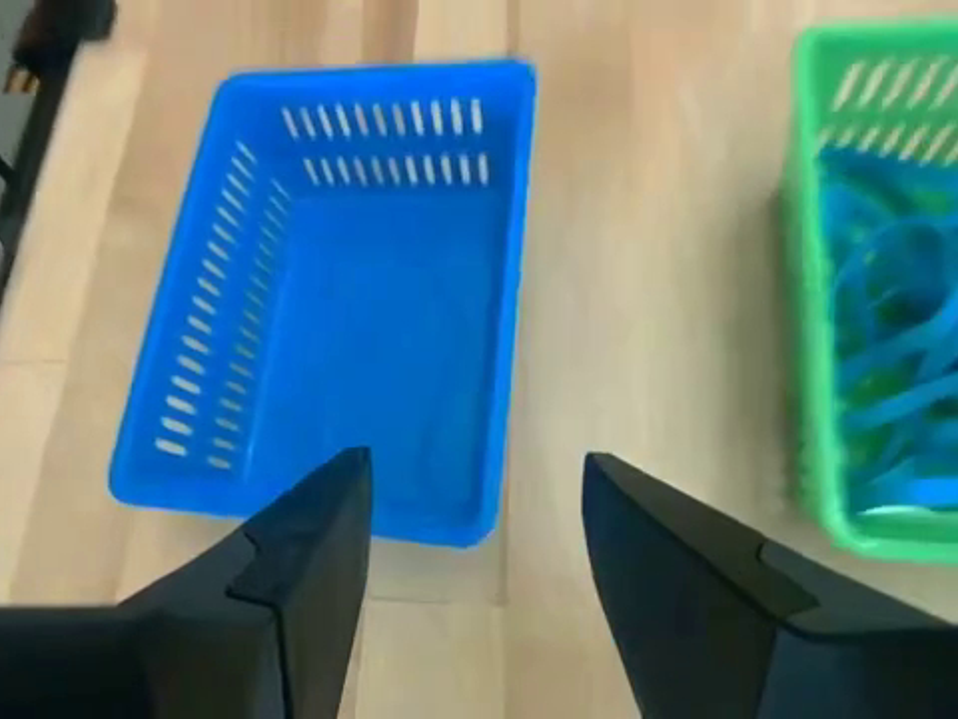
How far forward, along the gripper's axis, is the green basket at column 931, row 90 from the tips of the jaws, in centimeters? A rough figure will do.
Approximately 12 cm
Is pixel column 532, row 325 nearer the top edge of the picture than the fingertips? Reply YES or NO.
YES
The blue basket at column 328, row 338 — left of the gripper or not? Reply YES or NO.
YES
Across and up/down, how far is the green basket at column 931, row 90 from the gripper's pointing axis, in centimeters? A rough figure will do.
Right 15 cm, up 6 cm
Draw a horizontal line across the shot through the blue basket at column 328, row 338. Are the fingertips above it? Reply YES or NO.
NO
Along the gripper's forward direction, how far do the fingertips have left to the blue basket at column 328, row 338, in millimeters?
Approximately 140 mm
